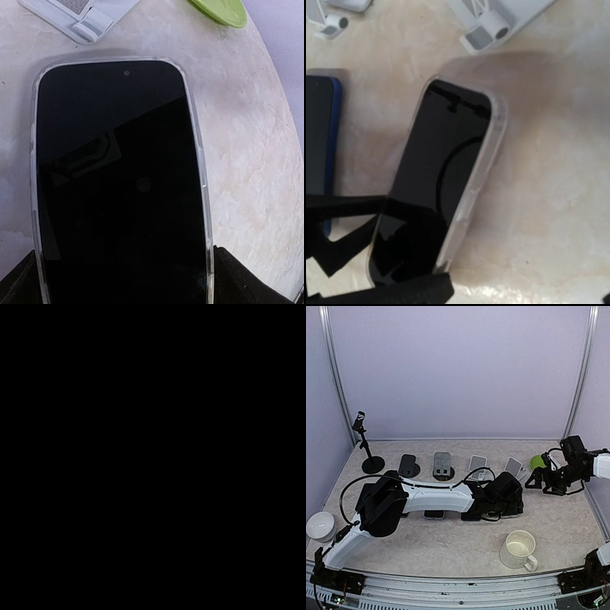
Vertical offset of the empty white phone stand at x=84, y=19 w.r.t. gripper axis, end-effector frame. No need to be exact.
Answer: Up: 107 mm.
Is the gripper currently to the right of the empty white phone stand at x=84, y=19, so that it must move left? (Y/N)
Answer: Y.
